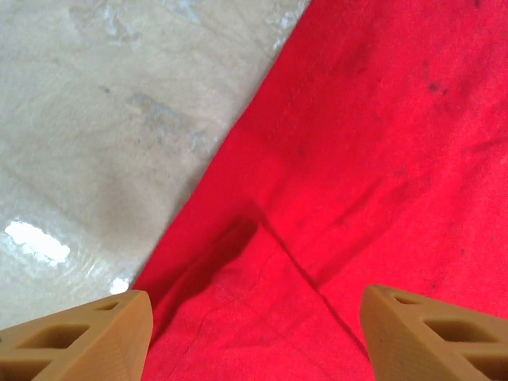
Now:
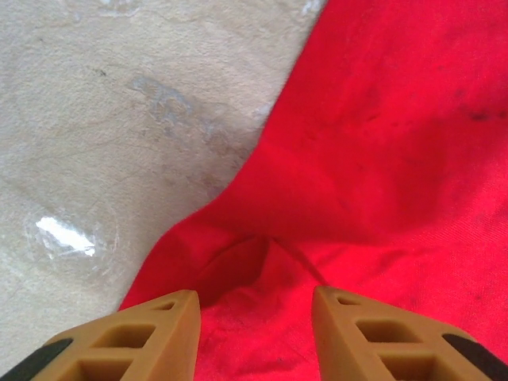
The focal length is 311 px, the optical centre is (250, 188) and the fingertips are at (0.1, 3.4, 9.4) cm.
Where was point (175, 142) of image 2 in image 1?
[164, 149]
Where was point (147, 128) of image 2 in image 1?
[141, 137]
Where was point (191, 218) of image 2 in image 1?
[178, 213]
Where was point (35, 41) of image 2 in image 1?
[51, 62]
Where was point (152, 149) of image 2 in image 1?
[145, 155]
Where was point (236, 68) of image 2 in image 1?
[218, 91]
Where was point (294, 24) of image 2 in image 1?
[266, 56]
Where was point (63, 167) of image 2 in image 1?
[68, 167]
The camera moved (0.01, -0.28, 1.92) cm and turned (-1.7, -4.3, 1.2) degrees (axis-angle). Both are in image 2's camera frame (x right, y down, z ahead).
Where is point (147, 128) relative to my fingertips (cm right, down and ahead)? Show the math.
Match in image 1: (141, 137)
Lens distortion: small
With the camera's turn undone = (141, 137) rotated by (1.7, 4.3, -1.2) degrees = (165, 131)
Disparity in x = 165 - 147 = 18 px
Pixels from centre = 165 - 250 = -85 px
Depth = (focal length * move right - pixels from centre * move ahead) / disparity = (311 * 0.01 - (-85) * 1.92) / 18 = (3.11 - (-163.2)) / 18 = 166.31 / 18 = 9.2 cm
Right of the camera = (x - centre x) * depth / focal length = (147 - 250) * 9.2 / 311 = -3.0 cm
Down from the camera = (y - centre y) * depth / focal length = (128 - 188) * 9.2 / 311 = -1.8 cm
From the fingertips = (right, down, depth) - fingertips = (-3.0, -1.8, 9.2) - (0.1, 3.4, 9.4) = (-3.1, -5.2, -0.2) cm
Would the fingertips close on that exact spot? no
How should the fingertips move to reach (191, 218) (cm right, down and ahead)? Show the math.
Match in image 1: (178, 213)
Lens distortion: small
With the camera's turn undone = (178, 213) rotated by (1.7, 4.3, -1.2) degrees = (203, 205)
Disparity in y = 205 - 218 = -13 px
Pixels from centre = 205 - 188 = 17 px
Depth = (focal length * move down - pixels from centre * move ahead) / disparity = (311 * (-0.28) - 17 * 1.92) / (-13) = (-87.08 - 32.64) / (-13) = -119.72 / (-13) = 9.2 cm
Right of the camera = (x - centre x) * depth / focal length = (191 - 250) * 9.2 / 311 = -1.7 cm
Down from the camera = (y - centre y) * depth / focal length = (218 - 188) * 9.2 / 311 = 0.9 cm
From the fingertips = (right, down, depth) - fingertips = (-1.7, 0.9, 9.2) - (0.1, 3.4, 9.4) = (-1.8, -2.5, -0.2) cm
Would the fingertips close on that exact spot? no
